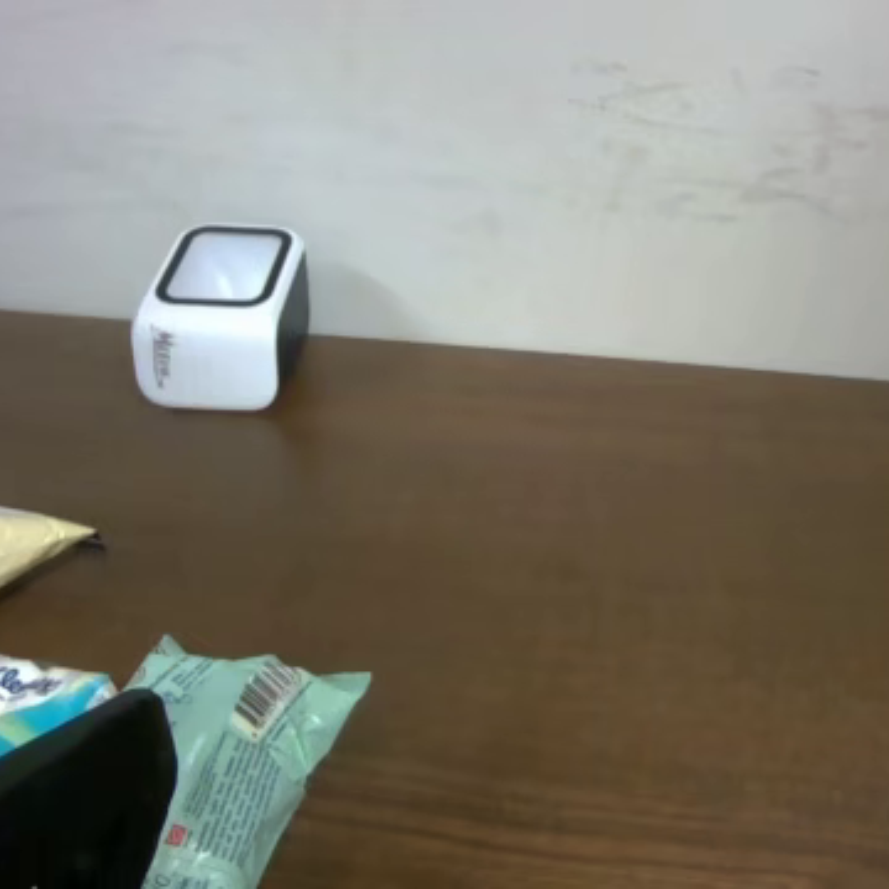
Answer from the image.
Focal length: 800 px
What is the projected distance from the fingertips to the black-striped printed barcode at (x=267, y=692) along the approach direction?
around 5.3in
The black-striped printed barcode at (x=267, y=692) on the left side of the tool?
yep
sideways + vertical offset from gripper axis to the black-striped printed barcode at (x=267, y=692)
left: 3.9in and down: 4.5in
